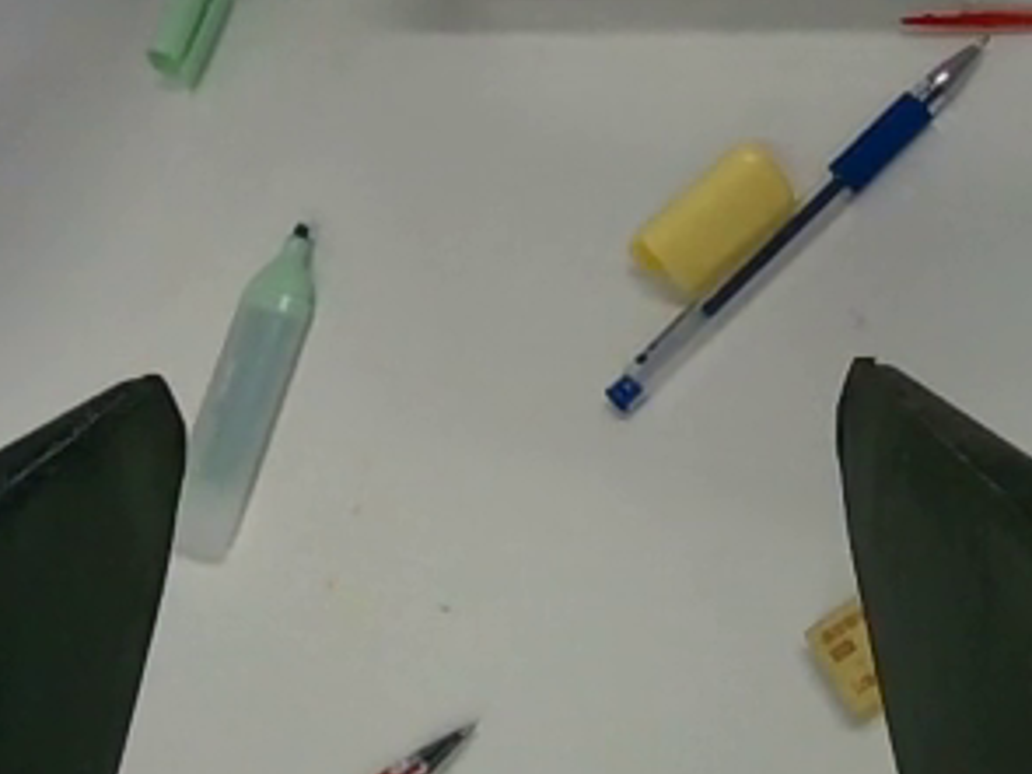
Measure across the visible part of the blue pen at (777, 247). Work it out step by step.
Real size ≈ 13.6 cm
Opposite edges: (616, 406), (987, 40)
Size in pixels = √((987 − 616)² + (406 − 40)²) = 521 px
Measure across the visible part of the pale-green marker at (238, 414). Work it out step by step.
Real size ≈ 10.5 cm
Opposite edges: (189, 558), (304, 227)
Size in pixels = √((304 − 189)² + (558 − 227)²) = 350 px
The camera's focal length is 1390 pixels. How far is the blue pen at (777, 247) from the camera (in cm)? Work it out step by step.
Distance = focal length × real size ÷ size in pixels = 1390 × 13.6 ÷ 521 = 36.3 cm
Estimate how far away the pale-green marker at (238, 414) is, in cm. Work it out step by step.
Distance = focal length × real size ÷ size in pixels = 1390 × 10.5 ÷ 350 = 41.7 cm
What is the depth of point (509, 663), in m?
0.353
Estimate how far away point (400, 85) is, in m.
0.450
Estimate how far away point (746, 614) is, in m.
0.331
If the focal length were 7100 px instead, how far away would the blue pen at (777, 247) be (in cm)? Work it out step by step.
Distance = focal length × real size ÷ size in pixels = 7100 × 13.6 ÷ 521 = 185.3 cm
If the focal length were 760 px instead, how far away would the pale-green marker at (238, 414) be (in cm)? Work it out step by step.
Distance = focal length × real size ÷ size in pixels = 760 × 10.5 ÷ 350 = 22.8 cm
